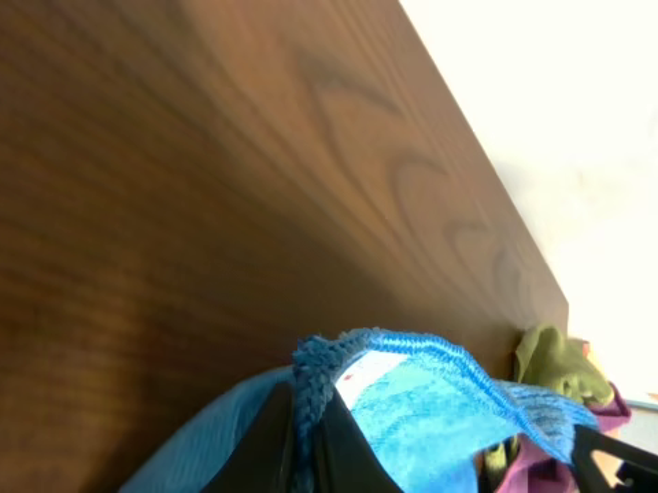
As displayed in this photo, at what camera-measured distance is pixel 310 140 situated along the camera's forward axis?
210mm

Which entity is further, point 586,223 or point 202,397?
point 586,223

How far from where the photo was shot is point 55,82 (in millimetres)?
115

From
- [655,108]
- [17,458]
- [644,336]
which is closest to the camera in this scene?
[17,458]

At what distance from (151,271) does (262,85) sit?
0.298 ft

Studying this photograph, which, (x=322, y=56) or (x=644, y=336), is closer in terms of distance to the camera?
(x=322, y=56)

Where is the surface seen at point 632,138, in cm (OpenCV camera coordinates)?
(26.9, -9.6, 41.0)

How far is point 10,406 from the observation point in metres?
0.107

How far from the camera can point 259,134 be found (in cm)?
18.1

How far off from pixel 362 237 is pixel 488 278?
0.255m

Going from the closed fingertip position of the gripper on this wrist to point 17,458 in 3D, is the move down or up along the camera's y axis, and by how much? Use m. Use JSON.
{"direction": "down", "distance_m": 0.021}

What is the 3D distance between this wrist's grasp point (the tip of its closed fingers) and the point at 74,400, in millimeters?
70

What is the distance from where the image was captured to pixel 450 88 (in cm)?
36.7

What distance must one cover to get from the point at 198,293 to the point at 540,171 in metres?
0.426

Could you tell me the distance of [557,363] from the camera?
520 millimetres

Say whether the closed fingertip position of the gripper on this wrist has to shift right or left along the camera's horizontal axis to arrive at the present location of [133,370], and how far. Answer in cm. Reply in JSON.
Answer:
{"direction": "left", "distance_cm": 5.4}

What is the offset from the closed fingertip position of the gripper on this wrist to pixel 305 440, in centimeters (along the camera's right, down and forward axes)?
(0.3, -0.1, -2.0)

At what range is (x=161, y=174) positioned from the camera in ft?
0.469

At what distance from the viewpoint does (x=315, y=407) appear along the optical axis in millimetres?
79

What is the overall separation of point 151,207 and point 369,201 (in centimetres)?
14.2

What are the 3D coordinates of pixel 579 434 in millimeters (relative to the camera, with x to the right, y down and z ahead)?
(150, 113, 275)

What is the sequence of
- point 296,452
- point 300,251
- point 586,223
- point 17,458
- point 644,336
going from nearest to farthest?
point 296,452
point 17,458
point 300,251
point 586,223
point 644,336

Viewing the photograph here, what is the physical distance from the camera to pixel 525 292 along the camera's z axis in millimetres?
595

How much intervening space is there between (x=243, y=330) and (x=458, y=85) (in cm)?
28.5

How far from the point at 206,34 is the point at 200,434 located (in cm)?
13.7

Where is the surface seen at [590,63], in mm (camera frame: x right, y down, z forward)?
(190, -134, 335)

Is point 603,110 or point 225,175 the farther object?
point 603,110
